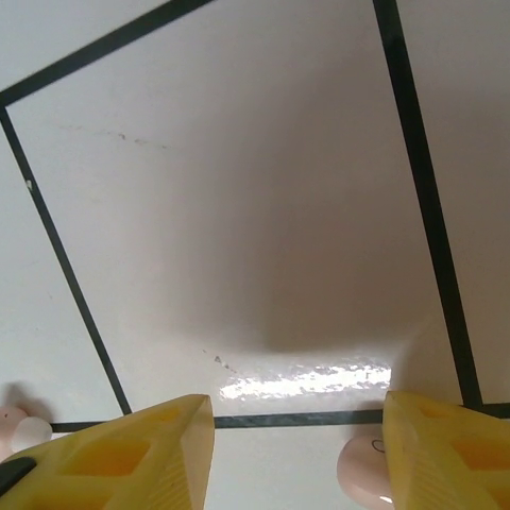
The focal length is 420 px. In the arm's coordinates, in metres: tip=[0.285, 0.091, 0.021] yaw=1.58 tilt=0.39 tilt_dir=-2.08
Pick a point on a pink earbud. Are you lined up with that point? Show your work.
Pink earbud: pixel (363, 475)
Where the gripper would land: (313, 385)
Gap right in the picture: about 0.015 m
Gap up in the picture: about -0.017 m
Picture right, in the arm's axes = (cos(yaw), sin(yaw)) = (cos(1.58), sin(1.58)) = (-0.009, 1.000)
Picture up, in the arm's axes = (-sin(yaw), cos(yaw)) = (-1.000, -0.009)
Move = gap right * picture right + gap up * picture up = 0.015 * (-0.009, 1.000) + (-0.017) * (-1.000, -0.009) = (0.017, 0.015) m
Target = tip + move = (0.285, 0.091) + (0.017, 0.015) = (0.302, 0.106) m
Distance to move = sqrt(0.017^2 + 0.015^2) = 0.023 m
Lined up (within 0.02 m)? 0.023 >= 0.02, so no
